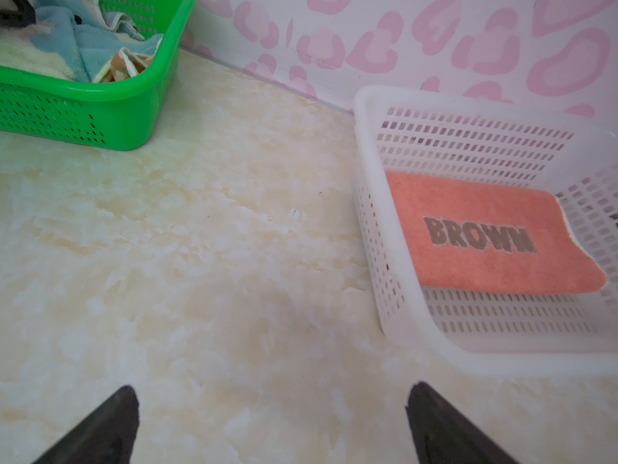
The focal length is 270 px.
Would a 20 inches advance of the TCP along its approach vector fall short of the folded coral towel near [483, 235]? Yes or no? No.
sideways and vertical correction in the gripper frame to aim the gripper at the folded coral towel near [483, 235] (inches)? right 10.0 / down 2.0
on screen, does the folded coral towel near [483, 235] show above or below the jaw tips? Above.
